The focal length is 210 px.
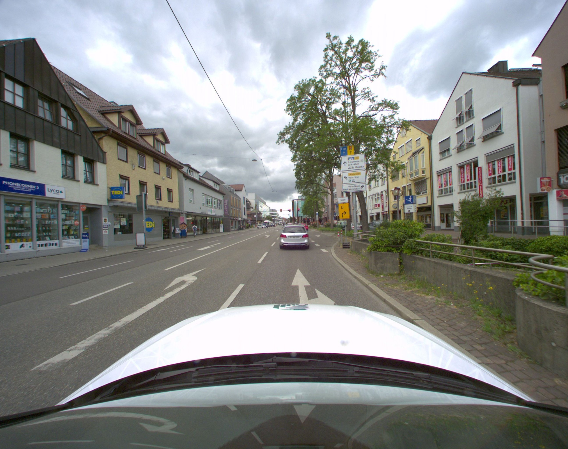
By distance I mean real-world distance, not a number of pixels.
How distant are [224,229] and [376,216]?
3330cm

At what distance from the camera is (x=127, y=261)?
32.3 ft

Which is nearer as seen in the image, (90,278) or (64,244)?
(90,278)

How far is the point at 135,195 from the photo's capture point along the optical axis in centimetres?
1906

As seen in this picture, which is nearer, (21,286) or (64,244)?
(21,286)

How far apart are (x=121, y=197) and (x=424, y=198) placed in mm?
32899

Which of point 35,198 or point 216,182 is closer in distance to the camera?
point 35,198

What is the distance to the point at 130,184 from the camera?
1841cm

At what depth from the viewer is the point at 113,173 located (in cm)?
1672

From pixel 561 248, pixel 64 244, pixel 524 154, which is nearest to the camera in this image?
pixel 561 248

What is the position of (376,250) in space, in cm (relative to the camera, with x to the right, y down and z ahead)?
(253, 78, 607)

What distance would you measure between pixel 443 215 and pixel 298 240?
28650 millimetres

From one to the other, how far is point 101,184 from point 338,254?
17336 millimetres

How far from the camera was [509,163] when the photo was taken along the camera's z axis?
686 inches

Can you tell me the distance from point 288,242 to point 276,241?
6.67 metres

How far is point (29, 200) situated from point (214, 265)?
1177 cm

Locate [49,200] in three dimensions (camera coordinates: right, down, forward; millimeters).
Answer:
(-13507, -1295, 12033)

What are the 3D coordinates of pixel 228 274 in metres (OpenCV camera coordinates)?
(-1.83, 1.55, 6.56)

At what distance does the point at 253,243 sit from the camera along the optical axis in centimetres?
1686

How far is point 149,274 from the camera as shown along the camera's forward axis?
657cm

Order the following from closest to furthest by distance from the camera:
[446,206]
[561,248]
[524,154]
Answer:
[561,248]
[524,154]
[446,206]

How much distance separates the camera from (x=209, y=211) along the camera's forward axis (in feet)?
111

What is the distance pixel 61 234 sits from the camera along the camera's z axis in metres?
12.7
